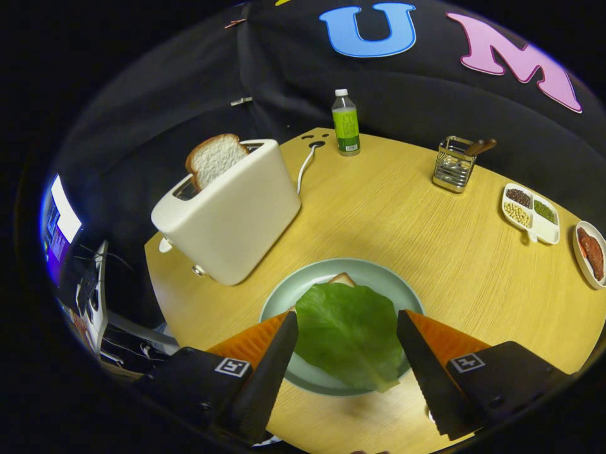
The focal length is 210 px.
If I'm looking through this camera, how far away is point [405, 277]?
It's roughly 26 cm from the lens.

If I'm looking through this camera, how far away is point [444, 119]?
It's roughly 39 cm from the lens.

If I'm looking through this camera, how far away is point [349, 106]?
It's roughly 41 cm from the lens.

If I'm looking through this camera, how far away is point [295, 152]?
It's roughly 64 cm from the lens.

